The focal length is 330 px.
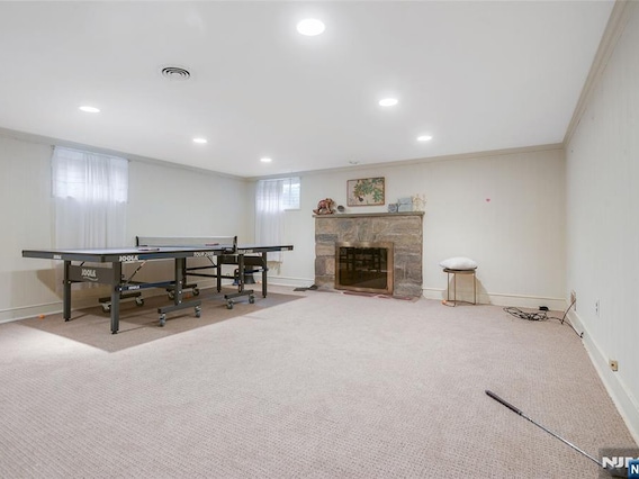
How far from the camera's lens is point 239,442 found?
1554 millimetres

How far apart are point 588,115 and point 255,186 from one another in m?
5.67

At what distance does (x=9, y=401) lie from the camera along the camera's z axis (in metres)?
1.91

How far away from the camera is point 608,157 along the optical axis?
2.22 metres

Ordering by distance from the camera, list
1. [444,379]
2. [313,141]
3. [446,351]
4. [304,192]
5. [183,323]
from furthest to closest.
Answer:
[304,192]
[313,141]
[183,323]
[446,351]
[444,379]

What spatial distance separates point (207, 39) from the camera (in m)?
2.04

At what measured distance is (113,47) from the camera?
2104 mm

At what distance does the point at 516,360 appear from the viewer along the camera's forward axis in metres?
2.66

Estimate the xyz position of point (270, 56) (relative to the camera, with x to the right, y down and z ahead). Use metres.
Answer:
(-0.34, -1.25, 2.26)

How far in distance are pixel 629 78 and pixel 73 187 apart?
5506mm

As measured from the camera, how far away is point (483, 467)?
141cm

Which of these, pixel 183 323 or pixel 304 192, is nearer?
pixel 183 323

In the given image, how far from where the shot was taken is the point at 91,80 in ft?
8.32

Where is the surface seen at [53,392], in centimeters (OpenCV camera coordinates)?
(-167, 96, 203)

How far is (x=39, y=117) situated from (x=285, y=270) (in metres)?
4.52

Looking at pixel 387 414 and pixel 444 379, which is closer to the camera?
pixel 387 414

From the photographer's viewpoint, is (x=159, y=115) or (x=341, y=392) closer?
(x=341, y=392)

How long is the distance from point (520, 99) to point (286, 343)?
3.05m

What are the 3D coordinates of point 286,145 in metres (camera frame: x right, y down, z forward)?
(-0.47, -1.31, 4.60)

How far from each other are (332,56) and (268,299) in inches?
146

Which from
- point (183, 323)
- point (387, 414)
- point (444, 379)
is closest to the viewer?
point (387, 414)

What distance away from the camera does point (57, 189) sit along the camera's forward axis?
13.6 feet

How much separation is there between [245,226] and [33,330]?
4.32m
